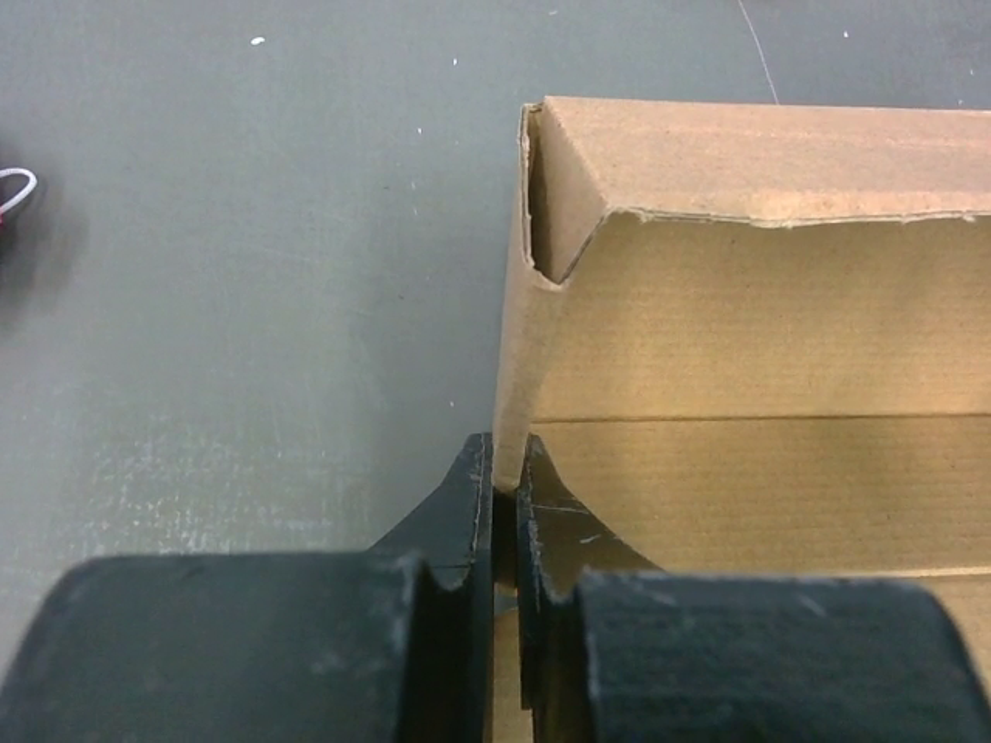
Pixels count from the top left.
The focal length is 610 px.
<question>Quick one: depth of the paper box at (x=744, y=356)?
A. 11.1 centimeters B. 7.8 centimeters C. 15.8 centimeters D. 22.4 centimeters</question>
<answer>C</answer>
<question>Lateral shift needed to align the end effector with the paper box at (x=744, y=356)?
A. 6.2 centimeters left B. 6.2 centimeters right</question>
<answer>B</answer>
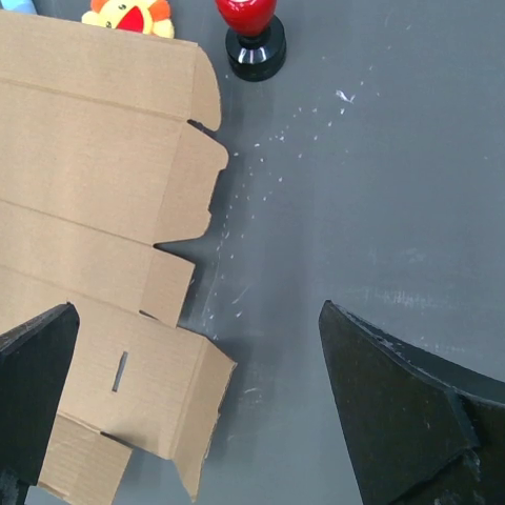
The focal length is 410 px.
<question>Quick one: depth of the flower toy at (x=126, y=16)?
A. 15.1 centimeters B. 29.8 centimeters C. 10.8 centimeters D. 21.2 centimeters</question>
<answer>B</answer>
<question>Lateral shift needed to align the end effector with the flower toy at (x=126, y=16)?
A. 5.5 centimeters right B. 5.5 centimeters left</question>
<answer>B</answer>
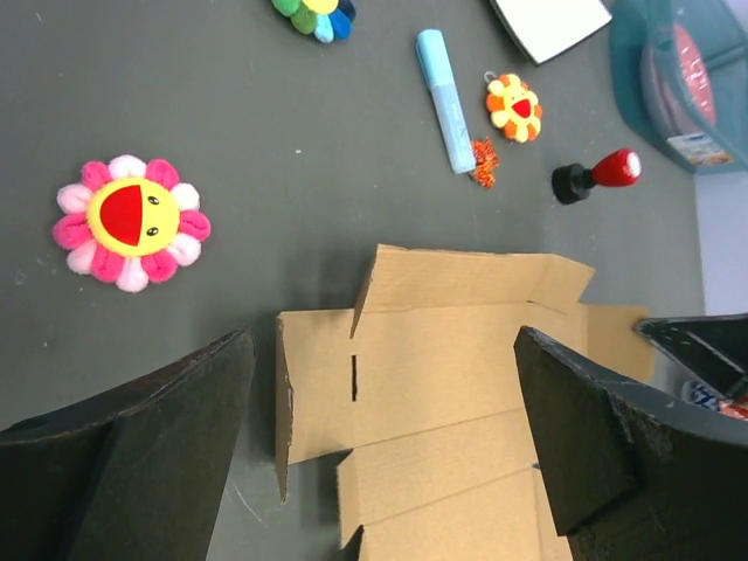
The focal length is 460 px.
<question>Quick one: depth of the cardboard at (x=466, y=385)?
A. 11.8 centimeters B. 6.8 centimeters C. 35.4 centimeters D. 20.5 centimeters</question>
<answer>C</answer>
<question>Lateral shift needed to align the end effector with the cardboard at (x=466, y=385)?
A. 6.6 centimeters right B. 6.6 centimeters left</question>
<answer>A</answer>
